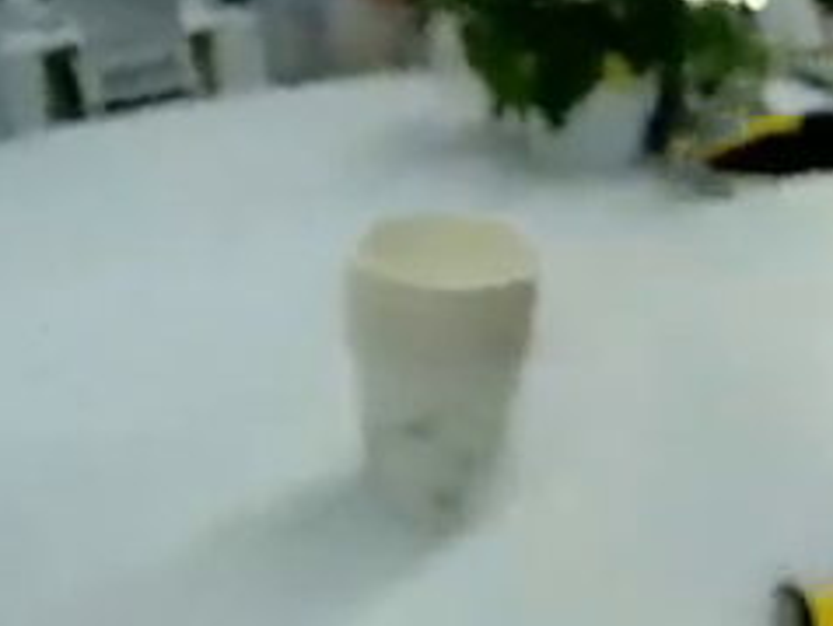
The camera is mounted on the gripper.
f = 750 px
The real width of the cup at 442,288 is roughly 0.059 m.
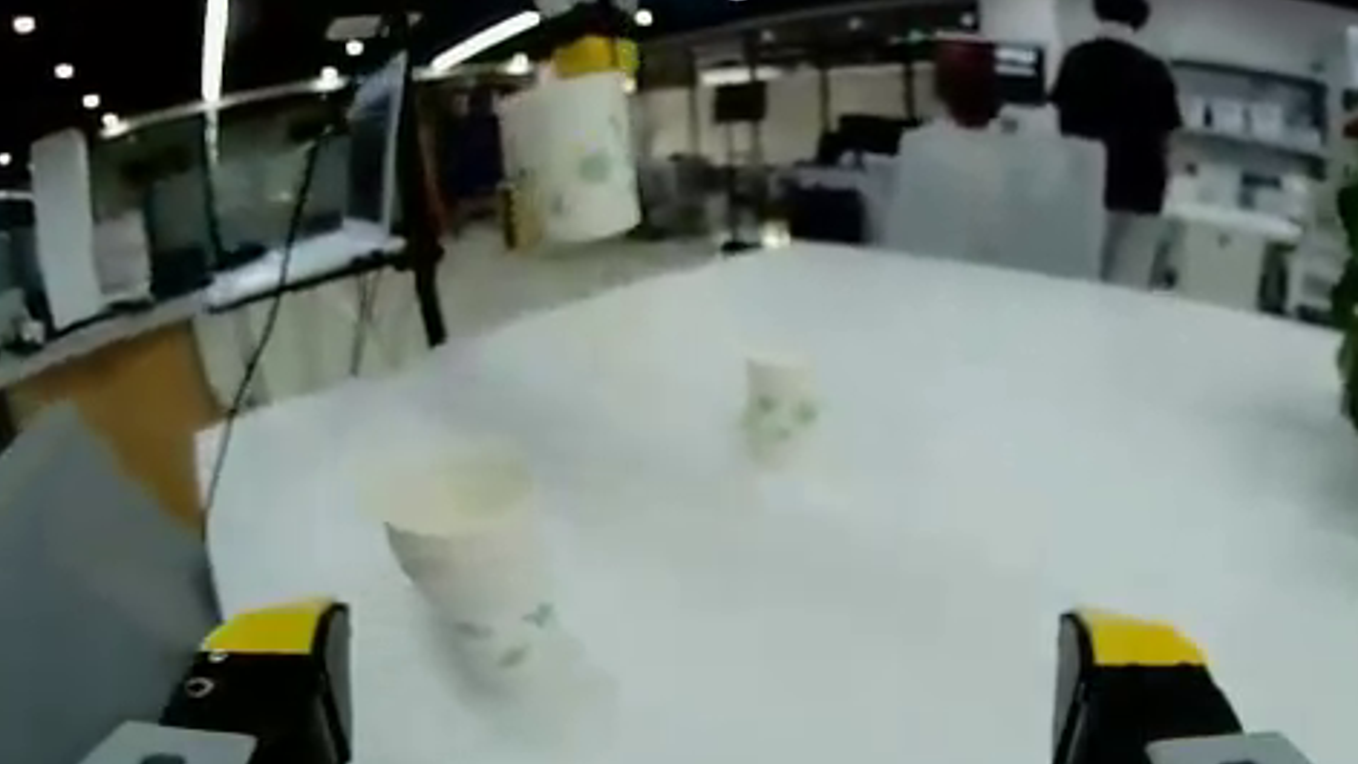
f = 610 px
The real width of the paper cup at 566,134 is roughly 0.065 m.
